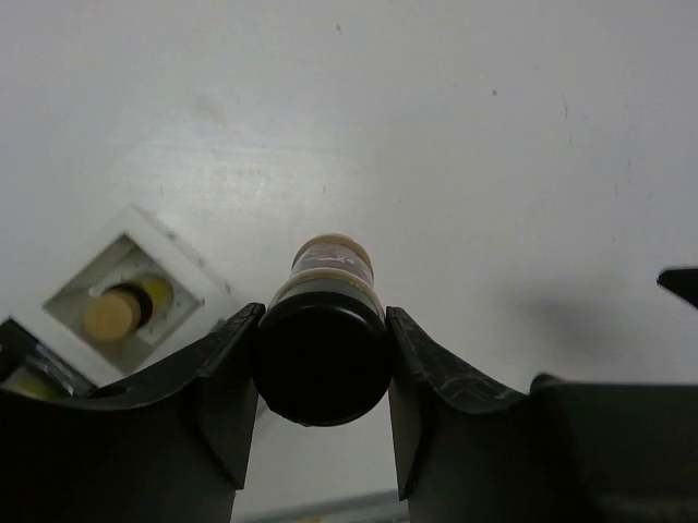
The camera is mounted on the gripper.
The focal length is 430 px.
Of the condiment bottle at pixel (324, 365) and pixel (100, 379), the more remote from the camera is pixel (100, 379).
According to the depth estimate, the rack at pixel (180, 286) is 33.7 centimetres from the camera.
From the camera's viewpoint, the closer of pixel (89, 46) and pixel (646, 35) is pixel (89, 46).
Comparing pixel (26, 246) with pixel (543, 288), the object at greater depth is pixel (543, 288).
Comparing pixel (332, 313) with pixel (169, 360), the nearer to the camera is pixel (169, 360).
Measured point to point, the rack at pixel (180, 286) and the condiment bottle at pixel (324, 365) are 24.7 centimetres apart.
